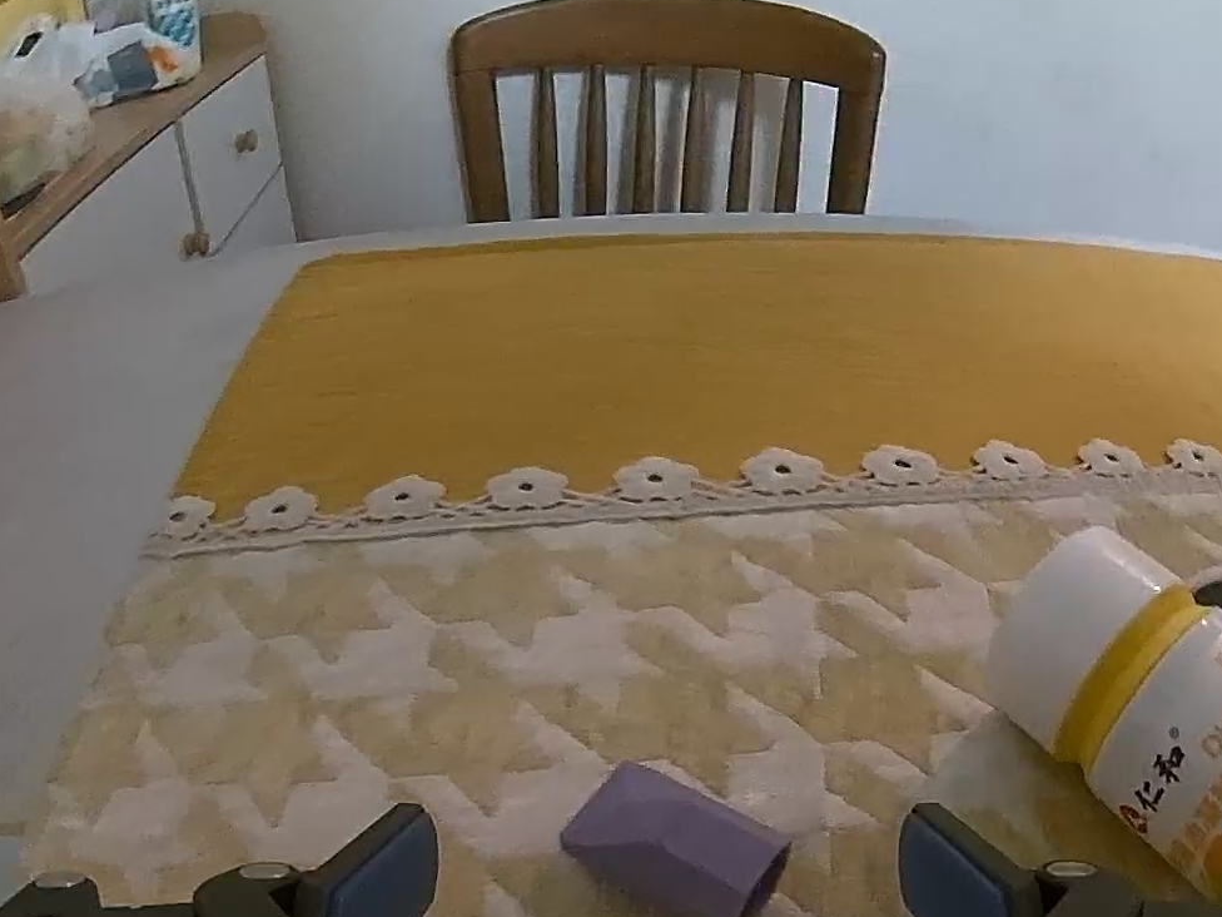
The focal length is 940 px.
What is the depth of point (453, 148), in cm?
93.6
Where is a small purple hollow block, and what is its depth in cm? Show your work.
Position in the image: (680, 865)
Edge pixels: (641, 906), (707, 795)
Span in pixels = √((707 - 641)² + (906 - 795)²) = 129 px
Actual span ≈ 2.3 cm
Depth = focal length × actual span / span in pixels = 940 × 2.3 / 129 = 16.8 cm
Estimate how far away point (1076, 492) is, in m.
0.249
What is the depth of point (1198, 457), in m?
0.265
